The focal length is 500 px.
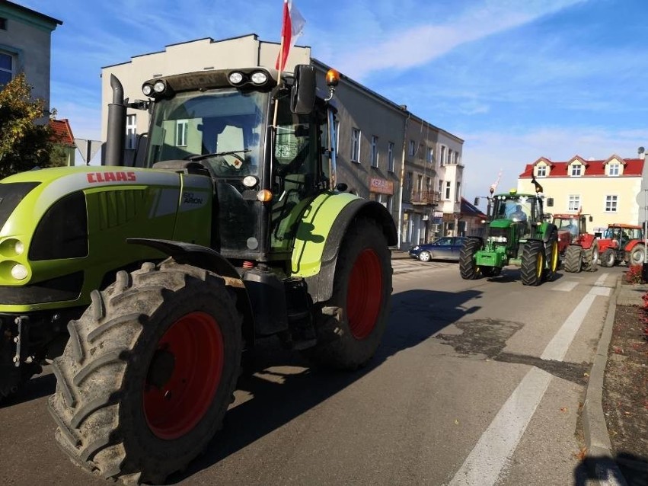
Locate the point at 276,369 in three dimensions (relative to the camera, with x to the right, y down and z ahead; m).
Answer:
(-0.48, 1.28, 5.09)

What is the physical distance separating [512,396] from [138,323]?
11.9 ft

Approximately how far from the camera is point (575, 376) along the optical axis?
5412 millimetres

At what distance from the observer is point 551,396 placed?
4.77 metres

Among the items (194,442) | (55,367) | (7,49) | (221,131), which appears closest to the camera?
(55,367)

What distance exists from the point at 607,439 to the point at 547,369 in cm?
207

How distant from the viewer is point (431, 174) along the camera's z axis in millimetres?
37119

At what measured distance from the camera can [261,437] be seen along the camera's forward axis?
3.57 meters

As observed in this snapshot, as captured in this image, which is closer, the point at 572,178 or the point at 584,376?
the point at 584,376

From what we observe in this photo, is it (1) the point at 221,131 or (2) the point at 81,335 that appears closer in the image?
(2) the point at 81,335

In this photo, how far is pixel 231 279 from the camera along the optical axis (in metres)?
3.36

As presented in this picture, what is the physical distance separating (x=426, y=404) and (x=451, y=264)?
63.1 feet

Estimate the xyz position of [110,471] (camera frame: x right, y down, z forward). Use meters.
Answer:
(-1.06, 1.13, 2.50)

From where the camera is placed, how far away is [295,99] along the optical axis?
3.73 metres

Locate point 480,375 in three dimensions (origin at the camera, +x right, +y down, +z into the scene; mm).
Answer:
(1659, 1411, 5351)

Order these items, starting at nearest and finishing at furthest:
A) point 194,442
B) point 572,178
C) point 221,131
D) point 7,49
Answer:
point 194,442 < point 221,131 < point 7,49 < point 572,178

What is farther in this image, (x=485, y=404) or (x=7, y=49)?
(x=7, y=49)

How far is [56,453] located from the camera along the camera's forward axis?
3208 mm

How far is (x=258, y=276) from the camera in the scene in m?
3.75

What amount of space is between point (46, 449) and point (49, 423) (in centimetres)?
41

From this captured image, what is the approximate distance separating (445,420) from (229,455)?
1.82 m

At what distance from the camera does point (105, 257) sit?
3153 millimetres

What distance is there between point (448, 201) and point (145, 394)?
3846 centimetres
